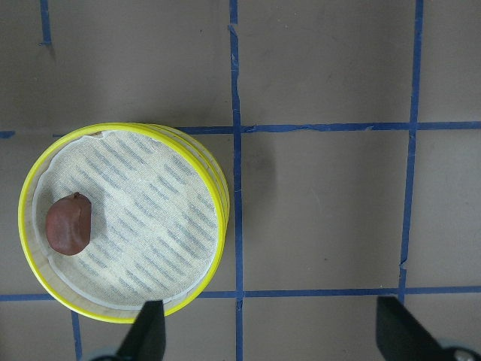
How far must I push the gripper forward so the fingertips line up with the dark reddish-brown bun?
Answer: 21.1 centimetres
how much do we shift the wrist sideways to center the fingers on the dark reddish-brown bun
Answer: left: 19.8 centimetres
